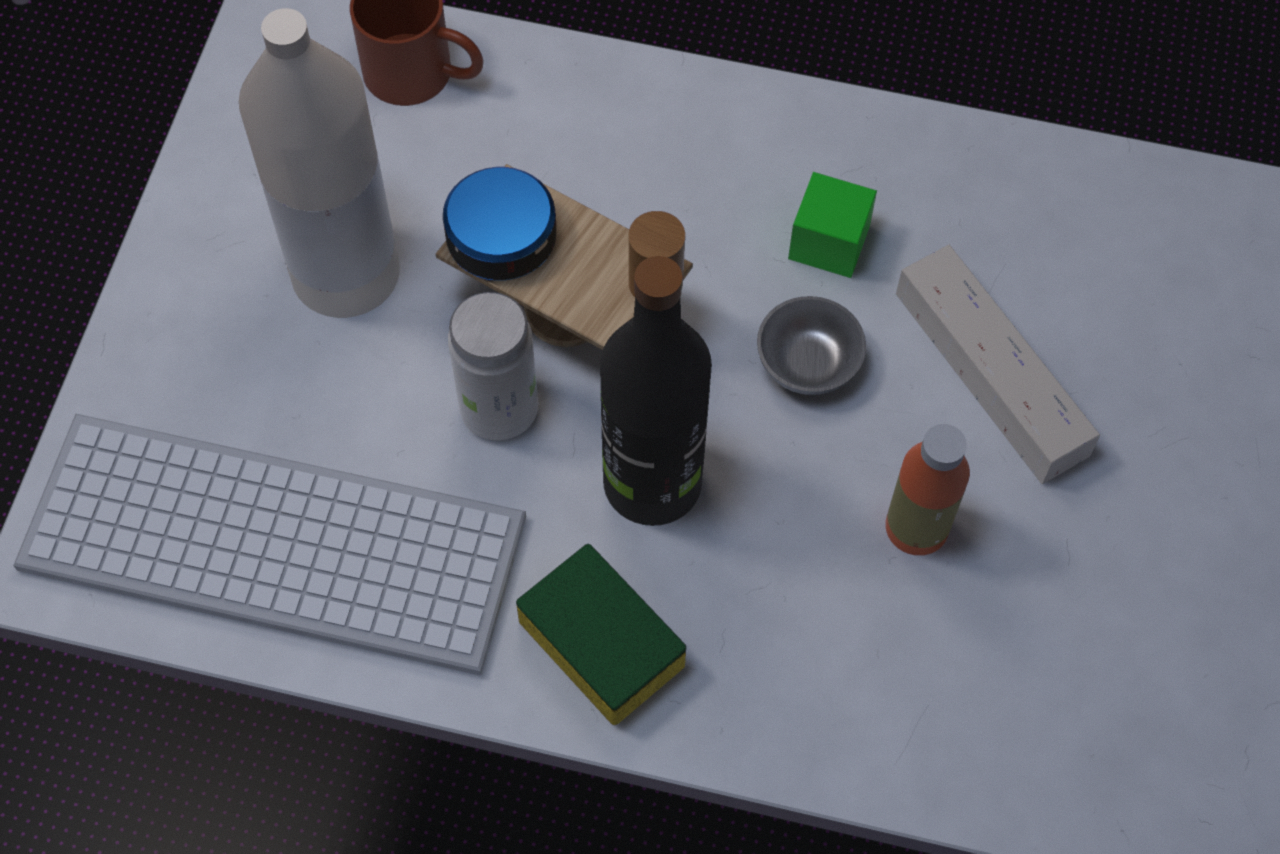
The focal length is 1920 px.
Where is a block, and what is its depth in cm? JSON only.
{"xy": [831, 224], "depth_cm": 151.3}
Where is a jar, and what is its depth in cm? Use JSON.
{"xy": [493, 366], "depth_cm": 137.9}
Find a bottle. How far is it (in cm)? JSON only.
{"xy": [319, 170], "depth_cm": 135.2}
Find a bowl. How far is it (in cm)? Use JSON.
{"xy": [811, 345], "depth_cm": 152.1}
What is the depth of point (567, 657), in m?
1.364
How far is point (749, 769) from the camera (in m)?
1.370
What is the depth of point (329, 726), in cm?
210.5
